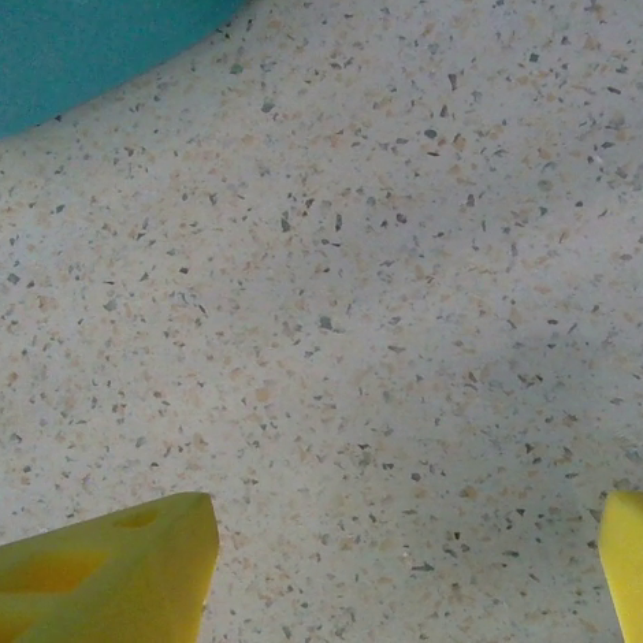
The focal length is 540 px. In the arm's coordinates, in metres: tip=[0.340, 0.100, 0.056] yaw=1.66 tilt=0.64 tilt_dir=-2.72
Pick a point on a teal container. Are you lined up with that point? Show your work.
Teal container: pixel (43, 48)
Going straight down, the gripper lands at: (447, 480)
Offset right in the picture ≈ -0.095 m
Offset up in the picture ≈ 0.111 m
Picture right, in the arm's axes = (cos(yaw), sin(yaw)) = (cos(1.66), sin(1.66)) = (-0.089, 0.996)
Picture up, in the arm's axes = (-sin(yaw), cos(yaw)) = (-0.996, -0.089)
Move = offset right × picture right + offset up × picture up = -0.095 × (-0.089, 0.996) + 0.111 × (-0.996, -0.089) = (-0.102, -0.104) m
New position = tip + move = (0.340, 0.100) + (-0.102, -0.104) = (0.238, -0.004) m
Length of the move = √((-0.102)² + (-0.104)²) = 0.146 m
Lined up (within 0.02 m)? 0.146 ≥ 0.02, so no
